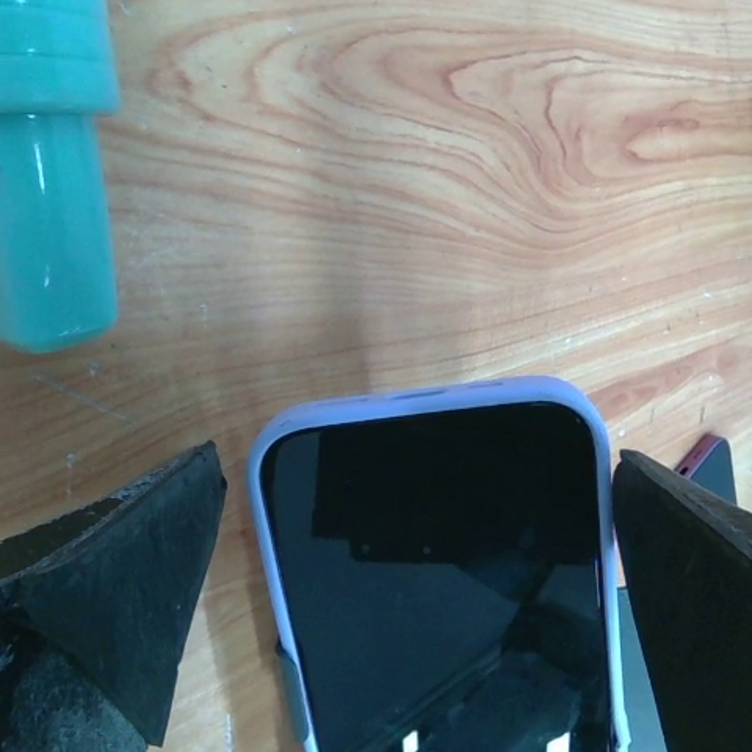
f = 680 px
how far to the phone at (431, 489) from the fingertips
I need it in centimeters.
0.9 centimeters.
